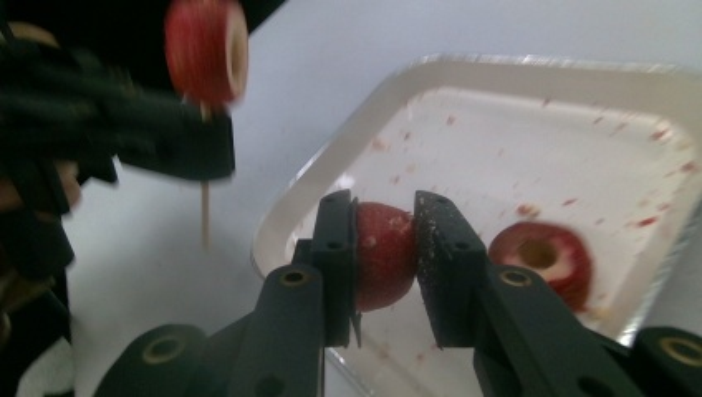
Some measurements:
What's the z-distance of the spot at pixel (461, 81) from the camera?
[1] 10.5 cm [2] 19.4 cm
[2] 19.4 cm
Which is at a greater distance from the camera, the spot at pixel (418, 257) or the spot at pixel (682, 149)?
[1] the spot at pixel (418, 257) [2] the spot at pixel (682, 149)
[2] the spot at pixel (682, 149)
Say the depth of the spot at pixel (93, 105).
[1] 11.8 cm [2] 6.3 cm
[1] 11.8 cm
What's the z-distance of the spot at pixel (399, 19) from the camera?
[1] 43.9 cm [2] 29.1 cm
[2] 29.1 cm
Tell me the distance from the camera to the spot at pixel (101, 242).
[1] 17.1 cm [2] 30.1 cm
[2] 30.1 cm
Depth estimate for the spot at pixel (336, 70), please.
[1] 168.8 cm [2] 28.9 cm [3] 52.0 cm [4] 93.7 cm
[2] 28.9 cm
Find the distance between the spot at pixel (93, 105) and the spot at pixel (461, 81).
[1] 31.1 cm [2] 8.9 cm [3] 16.6 cm [4] 58.2 cm
[3] 16.6 cm
